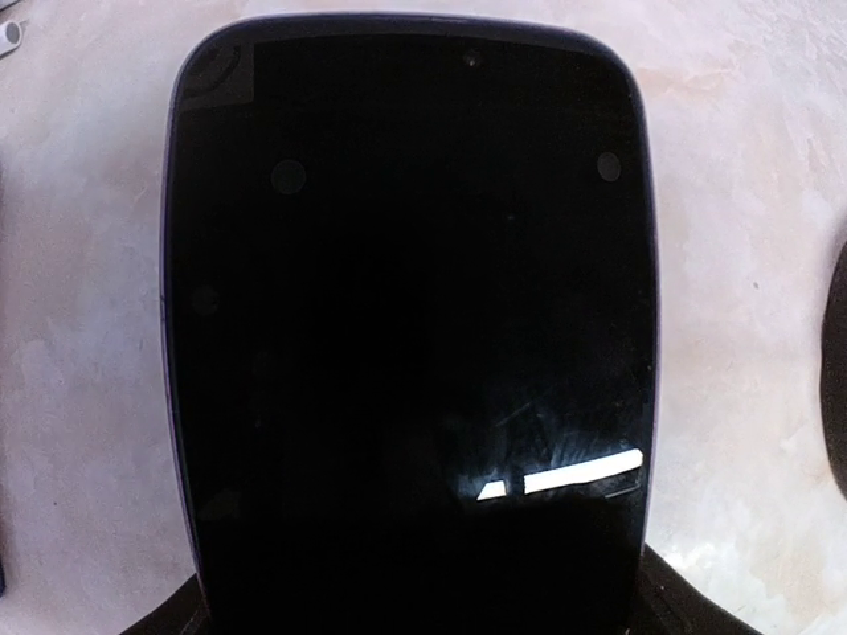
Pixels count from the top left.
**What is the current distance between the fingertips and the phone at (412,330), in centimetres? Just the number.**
5.8

